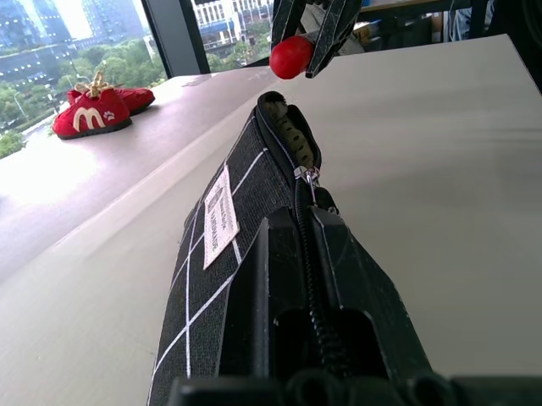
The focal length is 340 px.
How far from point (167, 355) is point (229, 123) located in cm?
36.7

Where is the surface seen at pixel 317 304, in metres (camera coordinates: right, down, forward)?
(0.010, 0.019, 0.066)

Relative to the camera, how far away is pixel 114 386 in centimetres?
16.0

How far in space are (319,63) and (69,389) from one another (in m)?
0.20

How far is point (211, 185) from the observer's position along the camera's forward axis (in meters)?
0.20

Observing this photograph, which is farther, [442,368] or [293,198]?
[442,368]

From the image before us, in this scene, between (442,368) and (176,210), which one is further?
(176,210)

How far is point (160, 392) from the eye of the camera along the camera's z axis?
131mm

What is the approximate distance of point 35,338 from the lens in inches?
7.71

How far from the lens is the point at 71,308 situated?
0.21m

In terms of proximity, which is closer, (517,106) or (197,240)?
(197,240)

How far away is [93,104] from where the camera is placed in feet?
1.79

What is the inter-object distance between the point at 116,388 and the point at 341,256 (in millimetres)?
146

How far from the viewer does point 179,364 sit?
0.13 meters

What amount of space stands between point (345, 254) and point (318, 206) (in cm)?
3.4

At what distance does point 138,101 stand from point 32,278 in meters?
0.46

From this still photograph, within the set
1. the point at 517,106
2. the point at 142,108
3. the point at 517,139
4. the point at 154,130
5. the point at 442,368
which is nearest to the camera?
the point at 442,368

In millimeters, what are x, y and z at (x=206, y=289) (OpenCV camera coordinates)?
(-26, 34, 140)

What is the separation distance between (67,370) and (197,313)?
3.66 inches

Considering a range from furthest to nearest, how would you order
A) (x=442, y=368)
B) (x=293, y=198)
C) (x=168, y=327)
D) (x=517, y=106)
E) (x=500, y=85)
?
(x=500, y=85) > (x=517, y=106) > (x=168, y=327) > (x=442, y=368) > (x=293, y=198)

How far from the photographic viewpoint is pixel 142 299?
20.7 cm

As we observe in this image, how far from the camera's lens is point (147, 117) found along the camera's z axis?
1.939ft

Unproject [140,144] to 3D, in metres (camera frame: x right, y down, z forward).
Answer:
(-0.181, -0.090, 0.469)
